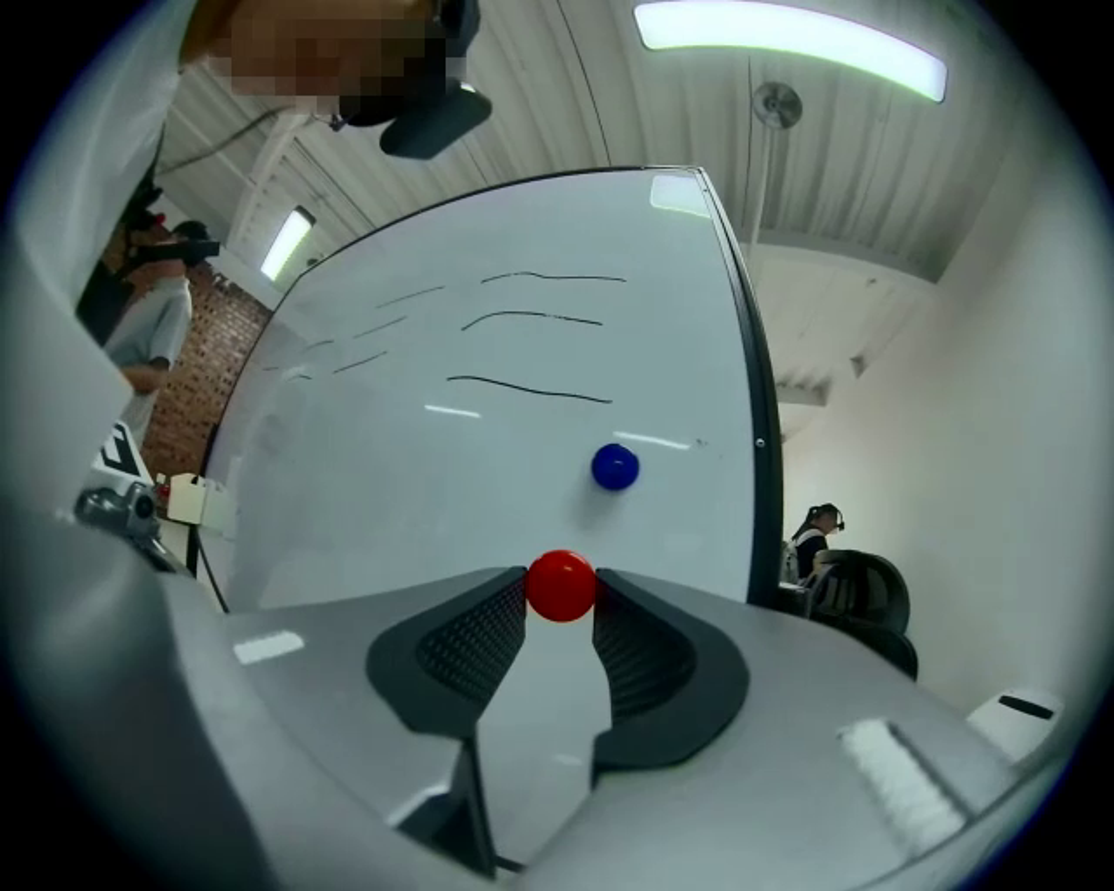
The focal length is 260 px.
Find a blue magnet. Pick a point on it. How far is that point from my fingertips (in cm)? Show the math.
Where the fingertips would meet: pixel (543, 564), depth: about 10.7 cm
Blue magnet: pixel (615, 465), depth: about 15.4 cm
Ahead = object depth - fingertip depth = 15.4 - 10.7 = 4.7 cm
Right of the fingertips: about 4.0 cm
Down from the fingertips: about -3.8 cm
Straight-line distance = sqrt(ahead^2 + right^2 + down^2) = sqrt(4.7^2 + 4.0^2 + (-3.8)^2) = 7.2 cm
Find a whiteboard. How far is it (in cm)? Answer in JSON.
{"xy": [436, 468], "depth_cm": 18.4}
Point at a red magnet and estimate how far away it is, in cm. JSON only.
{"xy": [563, 589], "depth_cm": 9.7}
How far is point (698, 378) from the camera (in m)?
0.160
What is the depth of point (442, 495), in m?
0.175
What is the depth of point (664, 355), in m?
0.172
